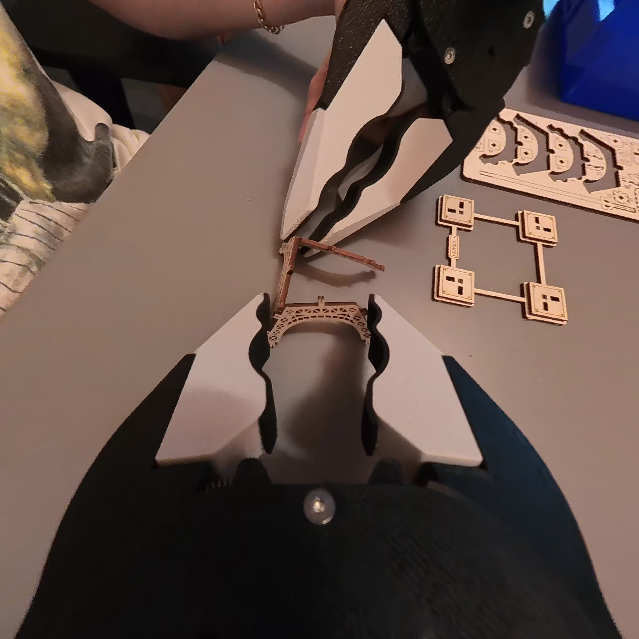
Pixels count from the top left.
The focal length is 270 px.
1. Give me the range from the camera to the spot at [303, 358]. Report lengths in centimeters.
about 15.3 centimeters
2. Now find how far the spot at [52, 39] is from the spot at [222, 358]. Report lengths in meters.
about 0.424 meters
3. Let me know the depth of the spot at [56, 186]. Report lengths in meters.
about 0.188 meters
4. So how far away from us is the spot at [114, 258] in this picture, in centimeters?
about 16.6 centimeters
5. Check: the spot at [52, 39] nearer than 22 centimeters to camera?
nope
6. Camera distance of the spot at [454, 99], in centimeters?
about 13.7 centimeters
